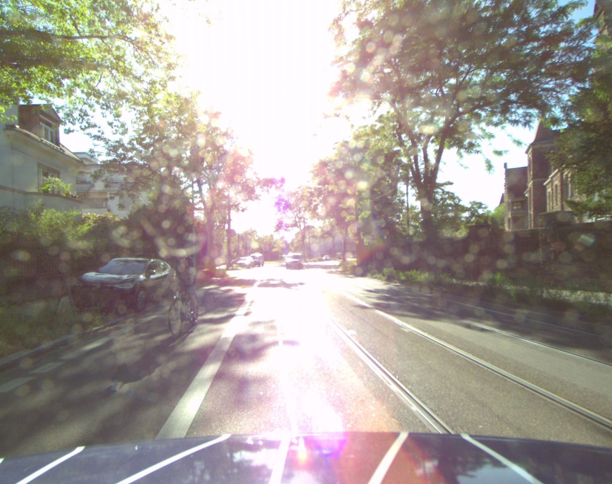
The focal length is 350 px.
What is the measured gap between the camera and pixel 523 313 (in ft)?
31.3

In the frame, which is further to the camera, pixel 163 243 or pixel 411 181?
pixel 163 243

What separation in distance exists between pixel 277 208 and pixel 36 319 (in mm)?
64786

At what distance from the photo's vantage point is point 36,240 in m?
13.4

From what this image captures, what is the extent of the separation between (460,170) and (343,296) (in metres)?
10.9

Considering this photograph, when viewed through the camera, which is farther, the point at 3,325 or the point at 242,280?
the point at 242,280

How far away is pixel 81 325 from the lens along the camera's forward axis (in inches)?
288

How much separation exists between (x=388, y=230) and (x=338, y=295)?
55906 mm

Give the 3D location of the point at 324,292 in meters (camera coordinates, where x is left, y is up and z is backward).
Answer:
(-0.74, -2.24, -15.29)

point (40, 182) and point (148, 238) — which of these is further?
point (148, 238)

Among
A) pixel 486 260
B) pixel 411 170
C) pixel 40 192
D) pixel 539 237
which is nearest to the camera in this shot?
pixel 539 237

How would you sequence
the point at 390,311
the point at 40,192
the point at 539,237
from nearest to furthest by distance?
the point at 390,311
the point at 539,237
the point at 40,192

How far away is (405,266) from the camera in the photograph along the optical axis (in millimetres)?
27328

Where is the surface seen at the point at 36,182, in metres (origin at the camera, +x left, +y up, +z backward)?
(15.24, 3.32, -18.77)

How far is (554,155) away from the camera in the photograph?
54.0 ft

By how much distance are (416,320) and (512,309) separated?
10.7 feet

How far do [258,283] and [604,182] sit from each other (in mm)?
18369

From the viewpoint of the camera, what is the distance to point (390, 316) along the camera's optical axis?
30.3ft

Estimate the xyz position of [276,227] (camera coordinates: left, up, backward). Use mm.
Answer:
(6646, 2930, -73787)

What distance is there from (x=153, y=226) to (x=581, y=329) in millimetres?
25859

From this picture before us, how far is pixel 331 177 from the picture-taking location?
26.4 meters

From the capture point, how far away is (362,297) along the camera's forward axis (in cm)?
1357

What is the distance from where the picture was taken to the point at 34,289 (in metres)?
11.3
